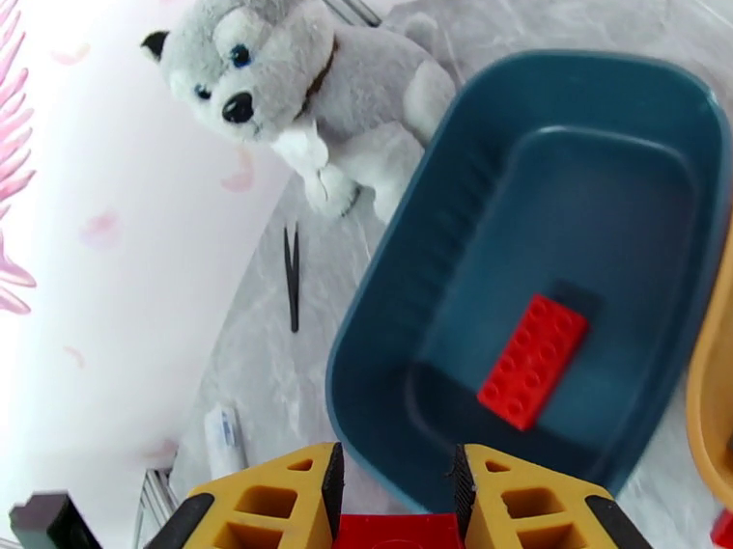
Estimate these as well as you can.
The arm's lateral step to align the jaws with the yellow tray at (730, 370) is 6 inches to the right.
With respect to the fingers, the red lego at (519, 387) is located on the right.
